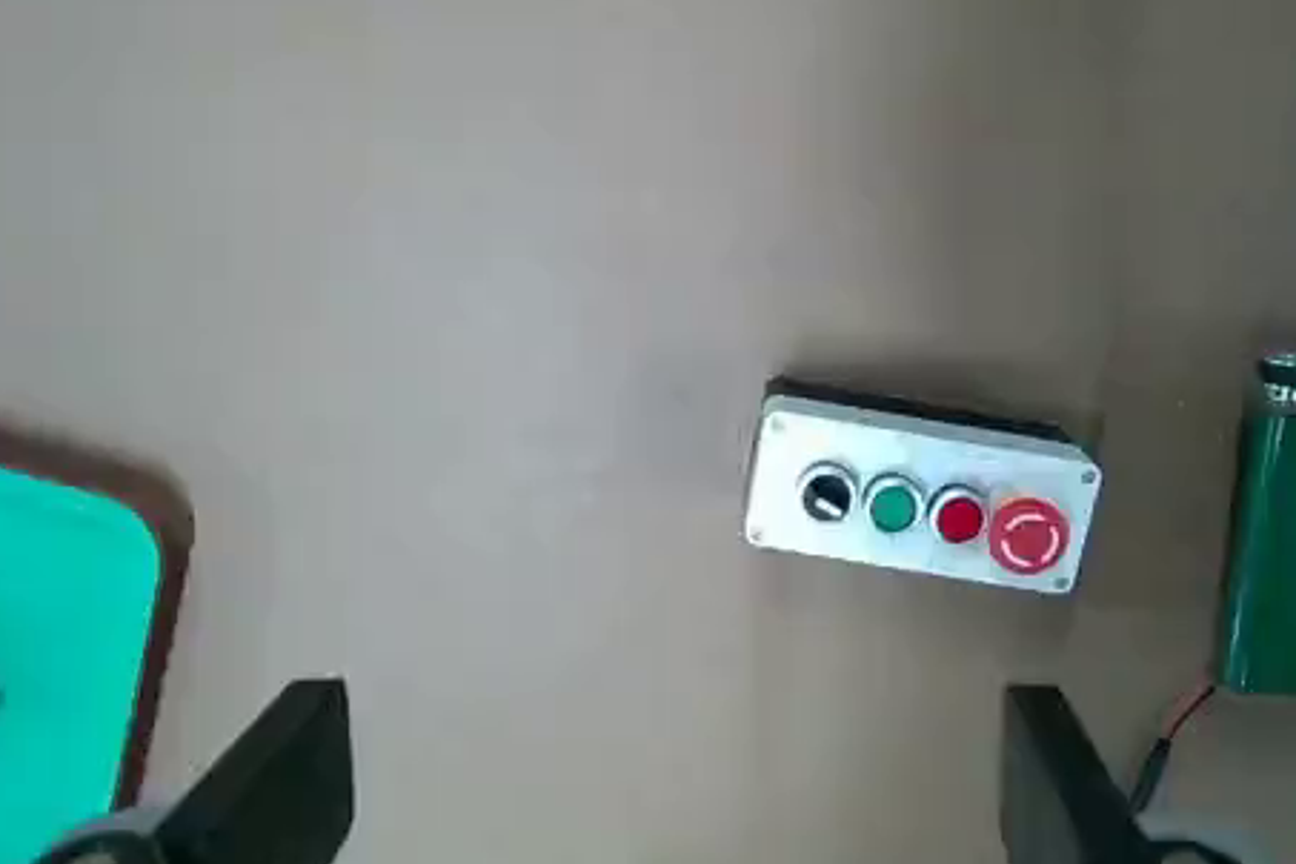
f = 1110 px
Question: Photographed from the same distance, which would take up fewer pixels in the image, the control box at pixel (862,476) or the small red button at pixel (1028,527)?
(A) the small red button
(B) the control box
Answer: A

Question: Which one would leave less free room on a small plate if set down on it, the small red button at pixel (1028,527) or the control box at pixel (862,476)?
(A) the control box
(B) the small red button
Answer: A

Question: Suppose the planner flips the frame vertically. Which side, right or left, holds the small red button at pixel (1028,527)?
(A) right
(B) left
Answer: A

